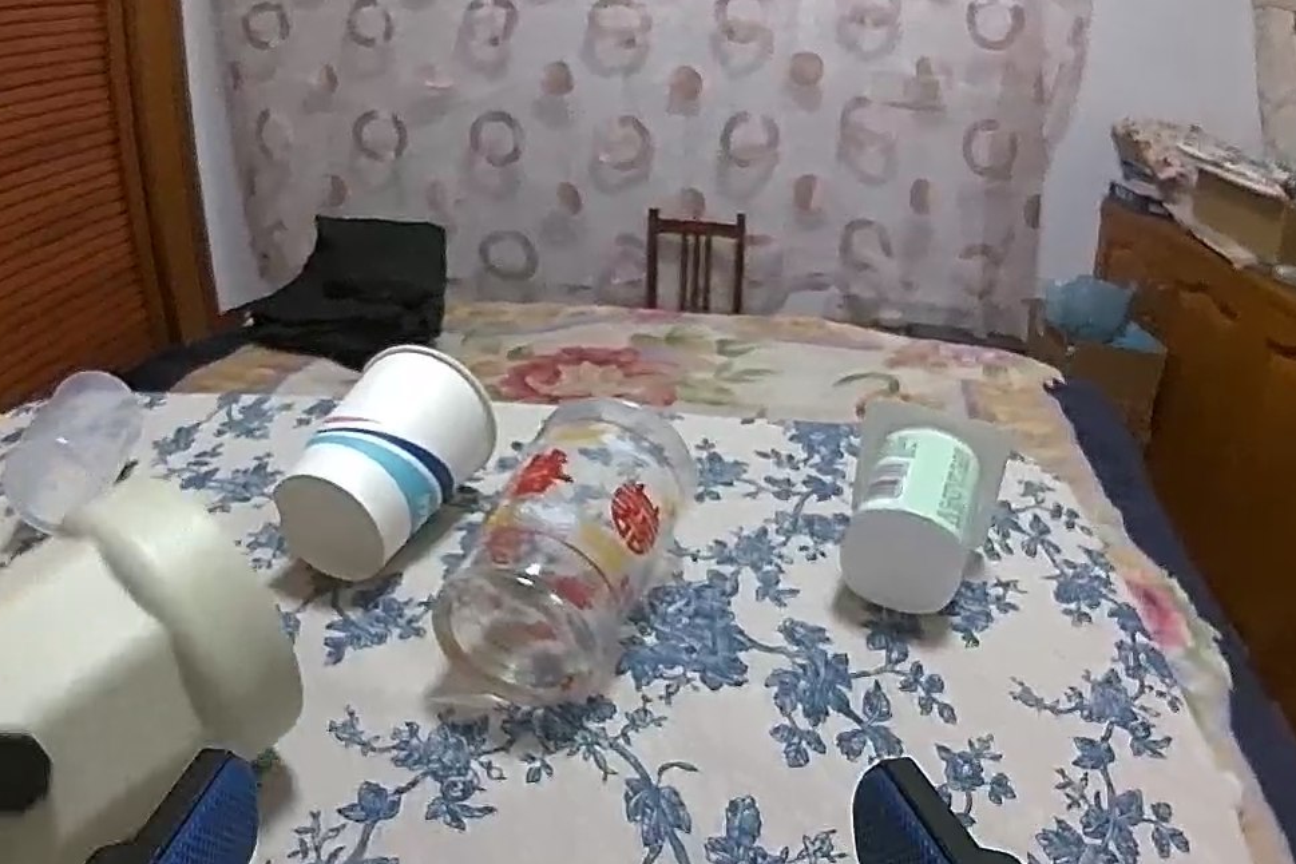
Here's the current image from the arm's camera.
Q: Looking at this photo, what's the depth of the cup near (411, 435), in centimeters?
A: 31.5 centimeters
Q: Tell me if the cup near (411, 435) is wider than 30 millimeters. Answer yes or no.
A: yes
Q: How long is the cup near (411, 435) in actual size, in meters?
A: 0.103 meters
